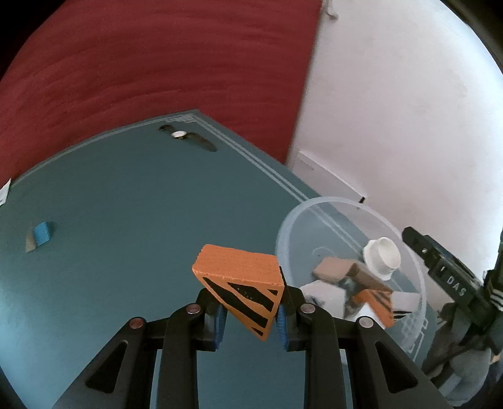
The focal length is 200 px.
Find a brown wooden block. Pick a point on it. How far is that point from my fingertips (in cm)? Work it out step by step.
Where the fingertips would meet: at (252, 272), depth: about 13.1 cm
Brown wooden block: at (245, 282), depth: about 8.0 cm
Ahead = object depth - fingertip depth = 8.0 - 13.1 = -5.1 cm
Right of the fingertips: about -0.3 cm
Down from the fingertips: about -0.9 cm
Total distance = sqrt(ahead^2 + right^2 + down^2) = sqrt((-5.1)^2 + (-0.3)^2 + (-0.9)^2) = 5.2 cm
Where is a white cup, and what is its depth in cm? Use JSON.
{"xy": [381, 253], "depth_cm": 22.0}
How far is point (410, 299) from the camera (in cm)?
16.3
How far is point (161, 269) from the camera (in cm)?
18.0
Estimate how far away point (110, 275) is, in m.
0.160
